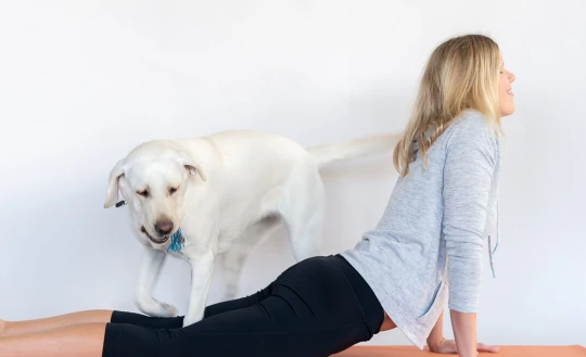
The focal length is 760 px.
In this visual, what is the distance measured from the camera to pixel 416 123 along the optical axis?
2.38 meters

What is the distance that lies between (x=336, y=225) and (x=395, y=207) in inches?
46.3

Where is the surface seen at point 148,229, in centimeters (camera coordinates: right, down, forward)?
(-47, 17, 246)

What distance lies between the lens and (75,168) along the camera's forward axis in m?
3.43

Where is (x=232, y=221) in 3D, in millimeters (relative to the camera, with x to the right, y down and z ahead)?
(-229, 165, 2870)

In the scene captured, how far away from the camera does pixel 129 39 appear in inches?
134

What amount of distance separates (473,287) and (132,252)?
1.87 meters

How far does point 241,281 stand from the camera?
3473mm

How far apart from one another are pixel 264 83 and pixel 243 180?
72cm

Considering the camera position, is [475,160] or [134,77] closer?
[475,160]

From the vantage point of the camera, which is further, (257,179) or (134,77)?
(134,77)

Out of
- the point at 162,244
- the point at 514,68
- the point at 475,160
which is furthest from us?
the point at 514,68

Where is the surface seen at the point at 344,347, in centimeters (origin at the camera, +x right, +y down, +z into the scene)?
(15, 50, 225)

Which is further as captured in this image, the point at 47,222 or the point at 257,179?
the point at 47,222

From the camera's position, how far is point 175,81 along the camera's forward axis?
3.42m

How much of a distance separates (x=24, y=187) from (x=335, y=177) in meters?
1.42

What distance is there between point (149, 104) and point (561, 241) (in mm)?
1957

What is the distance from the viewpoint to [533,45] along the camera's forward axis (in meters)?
3.39

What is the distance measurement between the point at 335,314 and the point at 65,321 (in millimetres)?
910

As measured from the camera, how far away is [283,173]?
9.71 ft

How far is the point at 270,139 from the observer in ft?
9.80

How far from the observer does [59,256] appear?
11.4ft

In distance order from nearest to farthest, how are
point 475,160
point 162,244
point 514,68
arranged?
point 475,160
point 162,244
point 514,68
